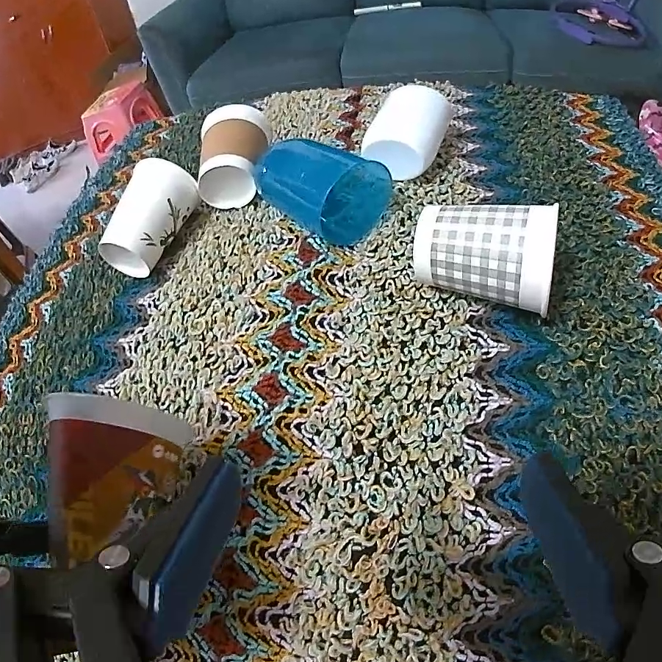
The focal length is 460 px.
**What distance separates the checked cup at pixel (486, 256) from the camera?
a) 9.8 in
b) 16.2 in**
a

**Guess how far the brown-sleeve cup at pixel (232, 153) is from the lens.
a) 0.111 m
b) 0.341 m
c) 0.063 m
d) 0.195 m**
b

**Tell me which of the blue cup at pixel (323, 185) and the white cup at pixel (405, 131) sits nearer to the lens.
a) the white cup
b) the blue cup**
b

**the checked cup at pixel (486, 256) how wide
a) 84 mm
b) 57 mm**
b

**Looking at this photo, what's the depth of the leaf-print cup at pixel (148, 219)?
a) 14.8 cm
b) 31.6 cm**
b

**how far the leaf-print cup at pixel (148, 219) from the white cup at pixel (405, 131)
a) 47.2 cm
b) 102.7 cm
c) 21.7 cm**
c

